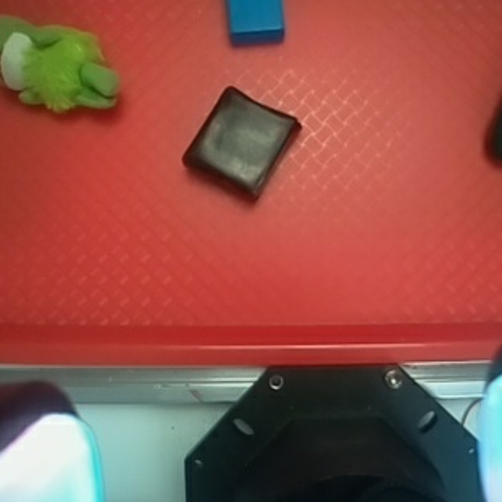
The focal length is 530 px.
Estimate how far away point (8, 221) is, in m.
0.271
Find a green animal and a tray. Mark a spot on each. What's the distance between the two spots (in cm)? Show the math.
Green animal: pixel (50, 65), depth: about 24.8 cm
Tray: pixel (291, 315), depth: about 27.3 cm
Gap in the image plane: about 16.7 cm
Depth gap = 27.3 - 24.8 = 2.5 cm
Distance = sqrt(gap in the image plane^2 + depth gap^2) = sqrt(16.7^2 + 2.5^2) = 16.9 cm
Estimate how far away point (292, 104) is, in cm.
27.9
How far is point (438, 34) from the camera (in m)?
0.284
